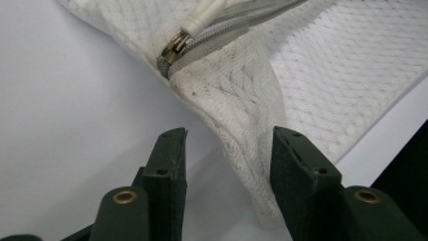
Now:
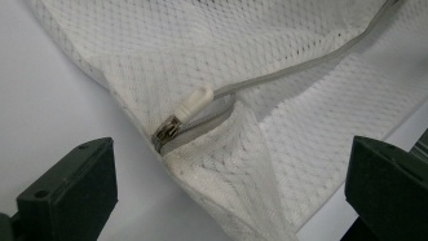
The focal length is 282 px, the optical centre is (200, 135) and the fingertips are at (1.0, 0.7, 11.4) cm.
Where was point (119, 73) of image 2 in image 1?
[116, 7]
